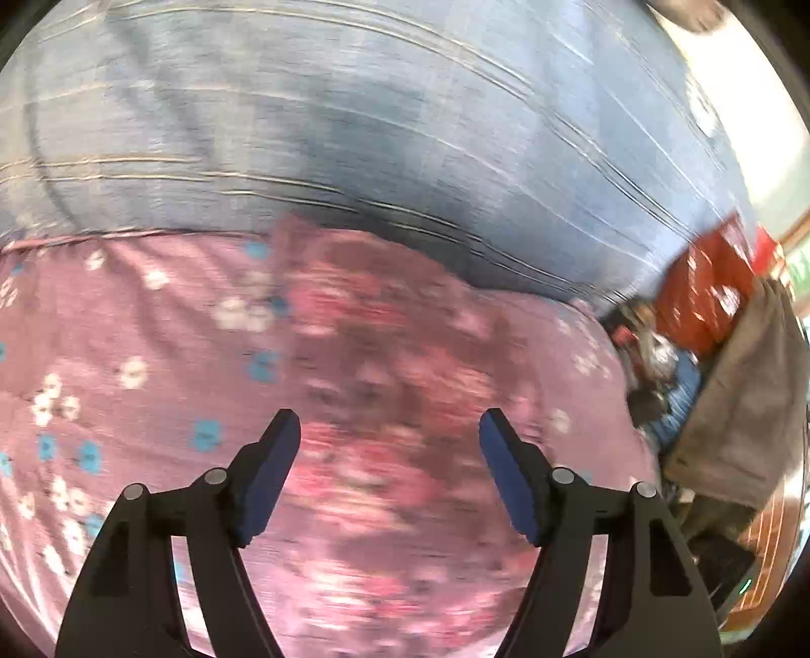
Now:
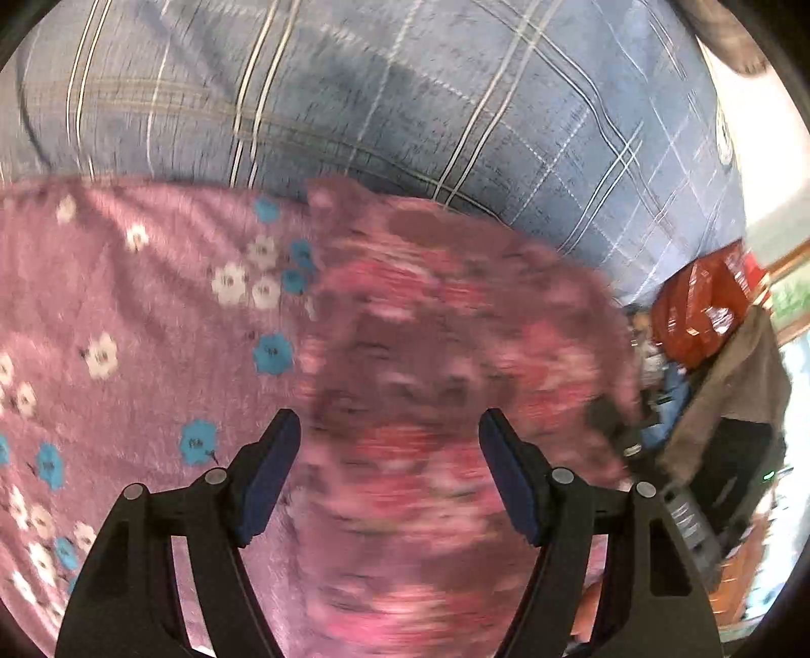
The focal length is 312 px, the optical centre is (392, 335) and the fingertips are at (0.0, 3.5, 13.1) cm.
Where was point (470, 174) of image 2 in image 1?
[428, 196]
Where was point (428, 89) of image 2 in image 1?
[373, 128]
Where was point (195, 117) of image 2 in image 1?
[190, 180]
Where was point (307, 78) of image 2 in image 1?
[271, 137]
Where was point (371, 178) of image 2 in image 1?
[340, 212]
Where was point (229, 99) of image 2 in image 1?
[214, 163]
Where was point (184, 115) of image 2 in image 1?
[180, 179]
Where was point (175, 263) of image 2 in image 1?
[187, 298]
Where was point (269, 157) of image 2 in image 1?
[254, 206]
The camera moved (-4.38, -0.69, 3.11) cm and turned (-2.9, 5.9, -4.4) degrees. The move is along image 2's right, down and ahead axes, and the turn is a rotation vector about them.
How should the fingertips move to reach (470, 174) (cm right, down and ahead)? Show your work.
In image 1: (428, 196)
Lens distortion: too large to triangulate
Estimated depth ≈ 21.1 cm
Right of the camera ≈ 5.9 cm
Down from the camera ≈ -12.3 cm
Offset = (right, down, depth) − fingertips = (5.9, -12.3, 21.1) − (0.0, 3.5, 13.1) = (5.9, -15.8, 8.0) cm
Between the fingers? no
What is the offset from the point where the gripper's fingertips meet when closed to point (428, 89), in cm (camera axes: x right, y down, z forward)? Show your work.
In image 1: (373, 128)
Lens distortion: too large to triangulate
Estimated depth ≈ 15.1 cm
Right of the camera ≈ 2.3 cm
Down from the camera ≈ -15.5 cm
Offset = (right, down, depth) − fingertips = (2.3, -15.5, 15.1) − (0.0, 3.5, 13.1) = (2.3, -19.0, 2.0) cm
Between the fingers? no
